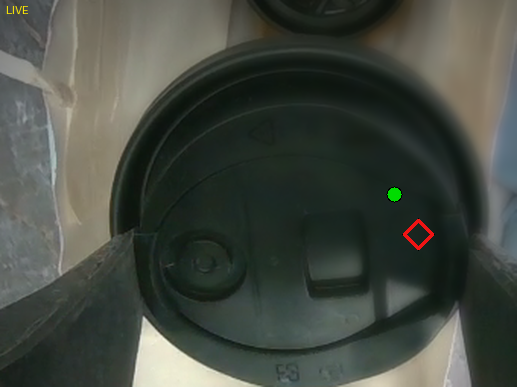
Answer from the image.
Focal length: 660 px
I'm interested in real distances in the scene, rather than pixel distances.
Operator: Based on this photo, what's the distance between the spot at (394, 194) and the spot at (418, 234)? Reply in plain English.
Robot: The spot at (394, 194) and the spot at (418, 234) sit about 11 millimetres from each other.
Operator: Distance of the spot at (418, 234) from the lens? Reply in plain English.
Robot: The depth of the spot at (418, 234) is 140 millimetres.
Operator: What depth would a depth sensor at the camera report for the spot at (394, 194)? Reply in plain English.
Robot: The photo places the spot at (394, 194) at a depth of 138 millimetres.
